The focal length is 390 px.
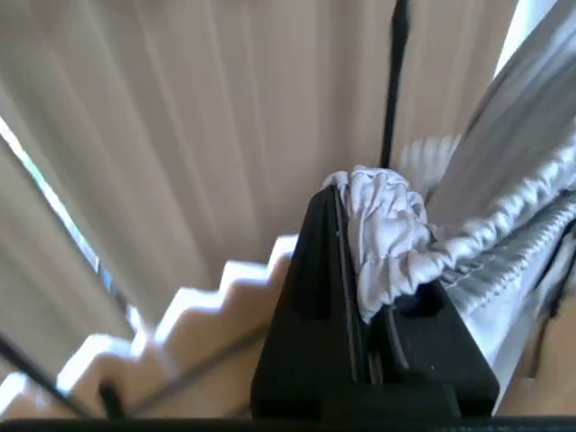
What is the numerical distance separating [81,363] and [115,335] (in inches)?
4.66

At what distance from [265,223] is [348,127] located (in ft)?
1.17

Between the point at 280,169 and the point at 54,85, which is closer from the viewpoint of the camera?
the point at 54,85

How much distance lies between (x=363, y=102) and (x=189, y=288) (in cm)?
70.8

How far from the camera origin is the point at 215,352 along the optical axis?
1.09m

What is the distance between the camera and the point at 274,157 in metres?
1.03

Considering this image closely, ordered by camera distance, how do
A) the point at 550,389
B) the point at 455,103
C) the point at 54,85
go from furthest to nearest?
the point at 455,103 → the point at 550,389 → the point at 54,85

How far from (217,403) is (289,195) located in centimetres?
57.6

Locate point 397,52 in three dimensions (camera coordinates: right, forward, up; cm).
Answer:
(18.6, 64.9, 27.8)

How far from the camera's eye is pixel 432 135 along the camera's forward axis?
1.29 metres

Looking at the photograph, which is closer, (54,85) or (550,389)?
(54,85)

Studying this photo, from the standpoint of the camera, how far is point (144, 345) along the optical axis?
1121mm

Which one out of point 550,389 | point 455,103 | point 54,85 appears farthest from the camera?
point 455,103

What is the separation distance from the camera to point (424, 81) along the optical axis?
111.6 cm

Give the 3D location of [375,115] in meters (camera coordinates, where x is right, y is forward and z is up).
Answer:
(0.244, 1.084, 0.283)

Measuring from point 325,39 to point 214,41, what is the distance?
263 mm

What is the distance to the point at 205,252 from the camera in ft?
3.52

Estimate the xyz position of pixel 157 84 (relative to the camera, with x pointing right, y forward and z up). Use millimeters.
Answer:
(-249, 775, 254)

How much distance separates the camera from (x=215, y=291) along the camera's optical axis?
1.19m

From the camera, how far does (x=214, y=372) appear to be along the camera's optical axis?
3.433 feet

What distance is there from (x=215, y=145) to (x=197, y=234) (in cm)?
25.1

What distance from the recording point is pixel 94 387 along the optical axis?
3.404 feet

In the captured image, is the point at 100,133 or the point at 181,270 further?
the point at 181,270
